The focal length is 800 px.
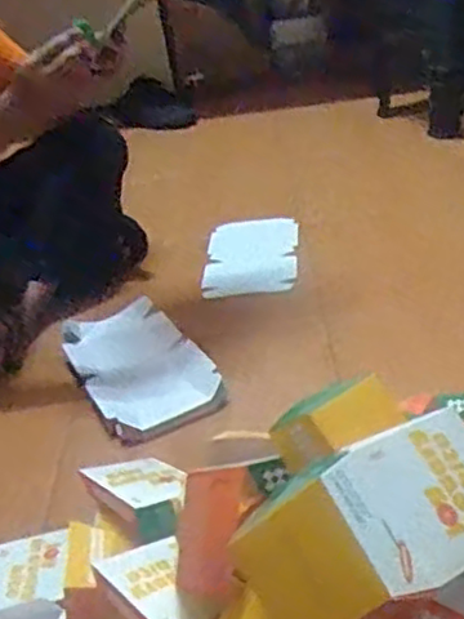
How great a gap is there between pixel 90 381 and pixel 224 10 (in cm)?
166.7

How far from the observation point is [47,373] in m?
1.217

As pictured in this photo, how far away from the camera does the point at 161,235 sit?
1.600 metres

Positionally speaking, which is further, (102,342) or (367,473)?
(102,342)

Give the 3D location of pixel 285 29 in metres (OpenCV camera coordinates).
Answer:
(0.171, -0.879, 2.530)

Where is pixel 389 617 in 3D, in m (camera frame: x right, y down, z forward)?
(0.103, 0.200, 0.511)

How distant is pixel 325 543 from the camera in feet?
1.670

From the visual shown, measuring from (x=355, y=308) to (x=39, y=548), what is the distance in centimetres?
64.5

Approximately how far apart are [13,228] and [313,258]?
0.537 m

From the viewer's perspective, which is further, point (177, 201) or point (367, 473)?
point (177, 201)

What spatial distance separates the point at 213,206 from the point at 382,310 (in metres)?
0.547

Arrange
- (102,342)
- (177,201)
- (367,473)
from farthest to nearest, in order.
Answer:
1. (177,201)
2. (102,342)
3. (367,473)

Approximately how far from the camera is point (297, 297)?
1.396m

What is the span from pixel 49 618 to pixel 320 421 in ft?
1.275

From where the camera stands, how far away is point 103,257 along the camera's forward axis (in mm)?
1496

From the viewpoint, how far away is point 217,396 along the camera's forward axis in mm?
1148

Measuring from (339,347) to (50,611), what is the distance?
58.9 centimetres

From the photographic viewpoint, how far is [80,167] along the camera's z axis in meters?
1.414

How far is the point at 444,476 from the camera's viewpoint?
22.03 inches

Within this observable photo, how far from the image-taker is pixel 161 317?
4.531 feet

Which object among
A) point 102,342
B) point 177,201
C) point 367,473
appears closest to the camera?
point 367,473

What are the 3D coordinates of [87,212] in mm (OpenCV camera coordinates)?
(-253, -171, 1453)
